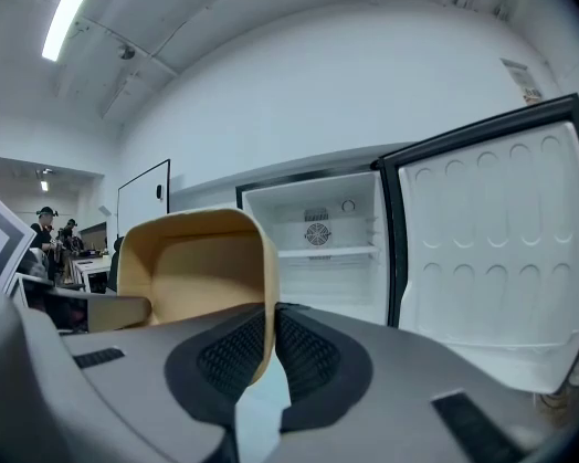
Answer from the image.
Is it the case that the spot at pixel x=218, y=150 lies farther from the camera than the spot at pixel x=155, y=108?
no

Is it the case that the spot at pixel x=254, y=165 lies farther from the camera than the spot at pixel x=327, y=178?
yes

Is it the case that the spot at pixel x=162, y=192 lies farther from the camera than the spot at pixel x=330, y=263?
yes

